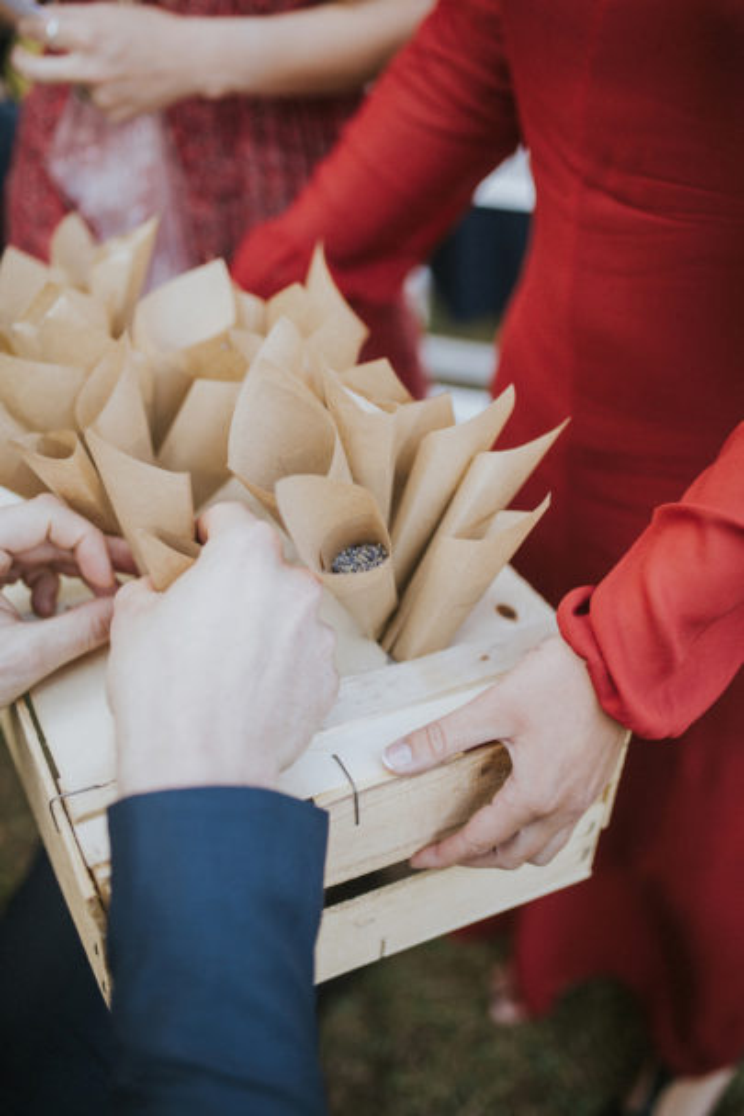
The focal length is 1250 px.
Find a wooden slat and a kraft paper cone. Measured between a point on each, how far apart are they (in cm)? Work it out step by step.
Wooden slat: at (441, 902), depth ≈ 81.7 cm
Kraft paper cone: at (441, 479), depth ≈ 75.8 cm
Gap in the image plane ≈ 27.2 cm
Depth gap = 81.7 - 75.8 = 5.9 cm
Total distance = √(gap in the image plane² + depth gap²) = √(27.2² + 5.9²) = 27.8 cm
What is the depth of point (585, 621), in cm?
72.8
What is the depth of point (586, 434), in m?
0.984
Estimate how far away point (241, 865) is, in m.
0.629
